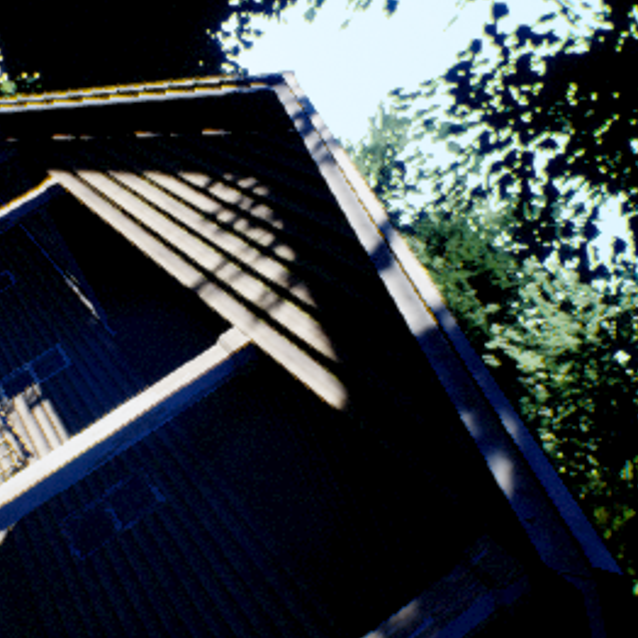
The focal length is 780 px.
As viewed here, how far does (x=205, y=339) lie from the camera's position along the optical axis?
22.5 ft

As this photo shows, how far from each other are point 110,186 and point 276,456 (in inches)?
145

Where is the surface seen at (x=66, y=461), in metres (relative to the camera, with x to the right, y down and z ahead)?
(-1.70, 0.96, 5.03)

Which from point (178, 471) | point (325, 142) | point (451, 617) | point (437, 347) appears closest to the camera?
point (451, 617)

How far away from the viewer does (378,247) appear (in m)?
4.97

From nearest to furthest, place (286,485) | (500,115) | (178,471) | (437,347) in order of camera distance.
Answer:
(437,347) < (286,485) < (500,115) < (178,471)

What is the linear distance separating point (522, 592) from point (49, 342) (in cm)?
1430

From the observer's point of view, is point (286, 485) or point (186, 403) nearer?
point (186, 403)

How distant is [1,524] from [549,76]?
811 cm

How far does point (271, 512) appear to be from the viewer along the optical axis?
956 cm

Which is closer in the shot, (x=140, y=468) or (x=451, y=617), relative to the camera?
(x=451, y=617)

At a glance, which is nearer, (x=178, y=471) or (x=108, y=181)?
(x=108, y=181)

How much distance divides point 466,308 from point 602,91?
3181 centimetres

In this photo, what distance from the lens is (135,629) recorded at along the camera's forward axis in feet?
32.6

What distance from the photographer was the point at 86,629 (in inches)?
399

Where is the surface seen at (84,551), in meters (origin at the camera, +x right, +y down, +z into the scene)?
(-4.61, 4.52, 14.64)

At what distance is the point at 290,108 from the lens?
7242 millimetres

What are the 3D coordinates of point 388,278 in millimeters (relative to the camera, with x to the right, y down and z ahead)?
(367, -234, 4670)

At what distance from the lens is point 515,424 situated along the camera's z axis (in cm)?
344

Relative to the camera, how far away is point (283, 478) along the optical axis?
748 cm

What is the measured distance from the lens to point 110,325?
532 inches

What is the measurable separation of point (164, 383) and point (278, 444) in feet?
5.39

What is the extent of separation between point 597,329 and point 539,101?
216 inches
